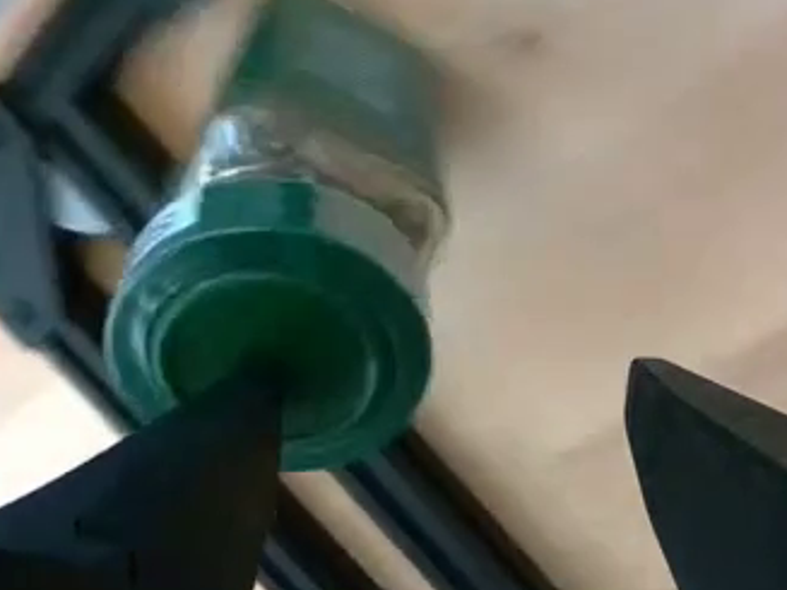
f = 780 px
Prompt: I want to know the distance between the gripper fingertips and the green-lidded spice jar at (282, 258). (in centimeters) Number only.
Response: 3.0

